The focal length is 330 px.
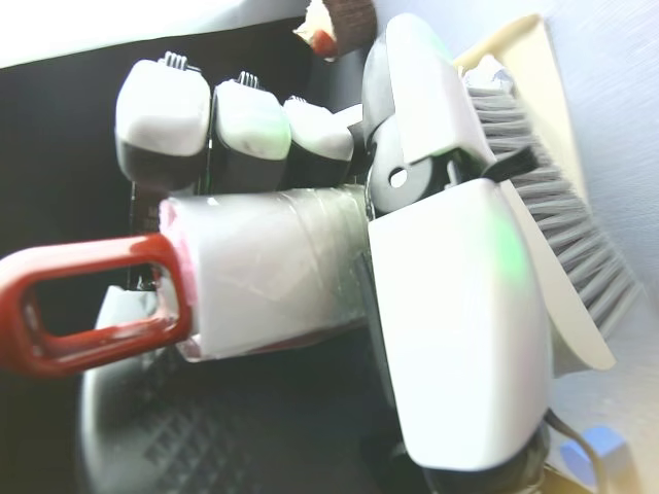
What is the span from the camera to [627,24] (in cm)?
15.6

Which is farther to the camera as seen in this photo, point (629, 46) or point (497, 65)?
point (497, 65)

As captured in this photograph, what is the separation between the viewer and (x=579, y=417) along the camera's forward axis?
260mm

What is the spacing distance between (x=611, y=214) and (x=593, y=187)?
2.0cm

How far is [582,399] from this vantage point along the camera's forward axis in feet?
0.830

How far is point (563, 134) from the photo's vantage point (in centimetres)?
20.5

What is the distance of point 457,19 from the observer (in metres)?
0.256

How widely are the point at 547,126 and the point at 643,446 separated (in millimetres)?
233

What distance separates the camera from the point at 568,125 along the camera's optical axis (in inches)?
7.89

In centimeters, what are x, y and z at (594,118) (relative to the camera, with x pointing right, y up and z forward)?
(15.7, 8.8, 18.6)

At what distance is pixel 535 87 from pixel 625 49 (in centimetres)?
5.4

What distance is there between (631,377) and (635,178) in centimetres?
13.3

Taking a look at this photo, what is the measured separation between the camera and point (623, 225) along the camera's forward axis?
19.0 centimetres

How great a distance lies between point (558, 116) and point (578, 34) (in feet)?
0.151

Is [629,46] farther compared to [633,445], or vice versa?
[633,445]

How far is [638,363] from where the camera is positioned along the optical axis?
204mm

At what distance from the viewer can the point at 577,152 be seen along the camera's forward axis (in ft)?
0.663

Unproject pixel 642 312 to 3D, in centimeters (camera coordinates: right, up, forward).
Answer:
(19.4, -2.9, 19.4)

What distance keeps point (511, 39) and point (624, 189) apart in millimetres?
124

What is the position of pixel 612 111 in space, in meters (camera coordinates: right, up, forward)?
(0.160, 0.088, 0.177)
